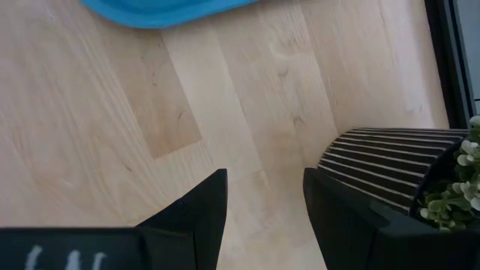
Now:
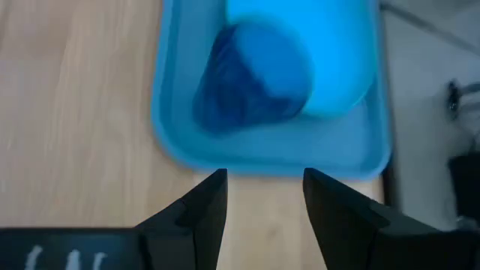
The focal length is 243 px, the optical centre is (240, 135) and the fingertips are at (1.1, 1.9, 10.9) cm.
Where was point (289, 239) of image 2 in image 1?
[306, 74]
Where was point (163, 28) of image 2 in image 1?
out of view
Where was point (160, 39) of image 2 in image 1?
out of view
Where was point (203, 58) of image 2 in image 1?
out of view
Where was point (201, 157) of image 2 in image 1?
[160, 11]
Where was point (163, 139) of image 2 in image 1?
[98, 6]
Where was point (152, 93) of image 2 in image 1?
out of view
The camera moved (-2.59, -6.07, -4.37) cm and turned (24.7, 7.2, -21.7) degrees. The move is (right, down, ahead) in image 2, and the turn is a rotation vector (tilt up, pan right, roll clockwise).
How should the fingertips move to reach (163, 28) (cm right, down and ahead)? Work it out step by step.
In image 1: out of view, so can't triangulate
Depth by eye ≈ 26.9 cm
Right of the camera ≈ -8.7 cm
Down from the camera ≈ -11.9 cm
From the fingertips = (right, down, depth) - fingertips = (-8.7, -11.9, 26.9) - (1.1, 1.9, 10.9) = (-9.8, -13.8, 16.0) cm
Would the fingertips close on that exact spot? no
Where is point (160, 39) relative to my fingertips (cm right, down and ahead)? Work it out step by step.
In image 1: out of view, so can't triangulate
Depth by eye ≈ 26.6 cm
Right of the camera = (x - centre x) × depth / focal length = (160 - 240) × 26.6 / 243 = -8.8 cm
Down from the camera = (y - centre y) × depth / focal length = (39 - 135) × 26.6 / 243 = -10.5 cm
From the fingertips = (right, down, depth) - fingertips = (-8.8, -10.5, 26.6) - (1.1, 1.9, 10.9) = (-9.9, -12.4, 15.7) cm
Would the fingertips close on that exact spot? no
